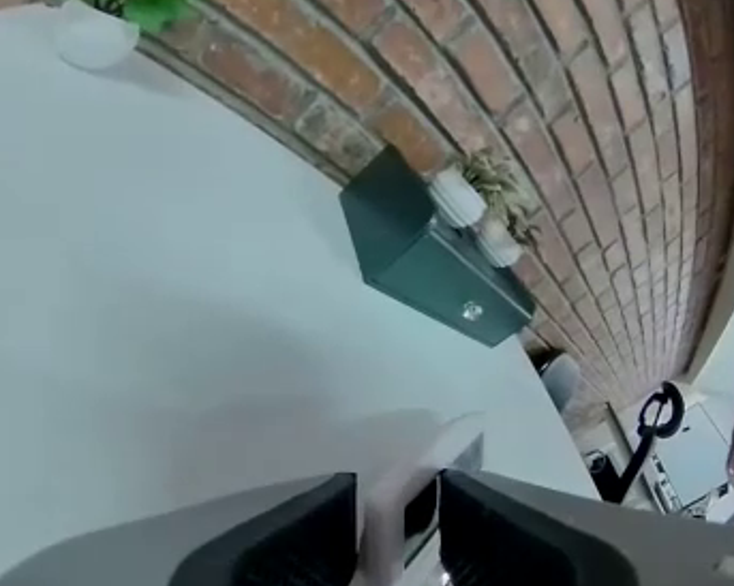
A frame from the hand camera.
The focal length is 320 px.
The spot at pixel <309, 13> — depth, in m? Number only.
Answer: 0.261
Please report the distance between the lens and the spot at pixel <200, 244>. (in m) Number only.
Answer: 0.171
Q: distance between the spot at pixel <495, 285> and the spot at pixel <491, 142>, in m? Number only.
Answer: 0.212
Is it the spot at pixel <491, 142> or the spot at pixel <555, 332> that's closer to the camera?
Answer: spot at pixel <491, 142>
At what distance from the camera does the spot at pixel <495, 285> appear, in m? Number only.
Answer: 0.319
How far away from the viewer does the spot at pixel <255, 99> sit, in m? Number only.
Answer: 0.312
What depth would a depth sensor at the camera report for the spot at pixel <195, 105>, in m? Number only.
Answer: 0.257
